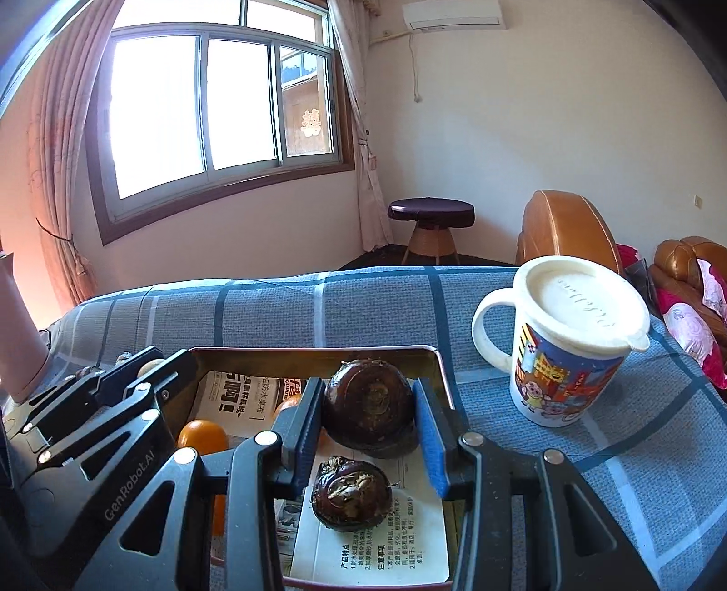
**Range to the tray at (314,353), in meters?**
The depth is 0.193 m.

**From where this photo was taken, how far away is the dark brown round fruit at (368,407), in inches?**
It's about 4.1 in away.

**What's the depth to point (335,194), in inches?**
Approximately 75.8 in.

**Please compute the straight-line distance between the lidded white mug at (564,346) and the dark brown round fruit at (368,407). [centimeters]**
That's roughly 10.6 cm.

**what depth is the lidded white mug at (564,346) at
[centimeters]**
11.9 cm.

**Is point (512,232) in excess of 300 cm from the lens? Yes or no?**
no

